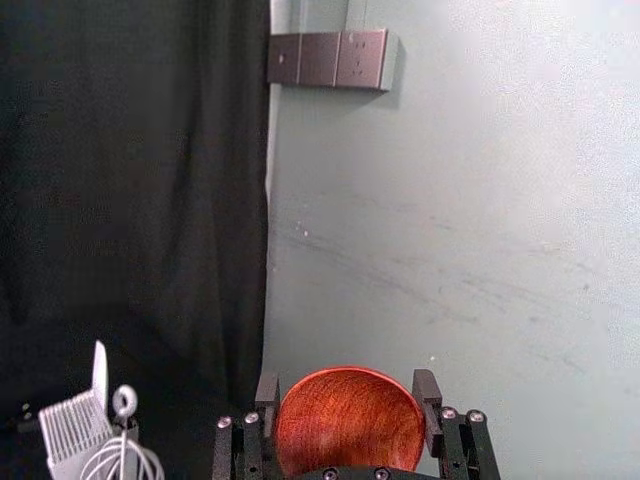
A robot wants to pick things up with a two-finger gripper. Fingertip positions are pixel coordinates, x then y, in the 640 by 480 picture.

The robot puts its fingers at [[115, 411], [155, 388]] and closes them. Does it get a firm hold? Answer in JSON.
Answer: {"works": false, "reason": "finger_hits_object"}

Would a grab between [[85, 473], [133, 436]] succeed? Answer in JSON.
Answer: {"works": false, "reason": "finger_hits_object"}

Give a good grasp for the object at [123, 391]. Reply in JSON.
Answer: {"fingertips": [[103, 444], [146, 413]]}

